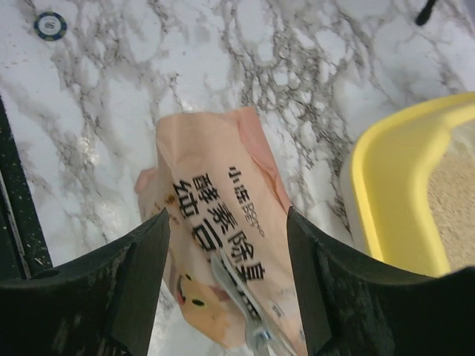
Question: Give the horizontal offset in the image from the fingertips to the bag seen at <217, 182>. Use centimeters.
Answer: Maybe 1.1 cm left.

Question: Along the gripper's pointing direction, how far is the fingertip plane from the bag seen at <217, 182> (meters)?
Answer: 0.067 m ahead.

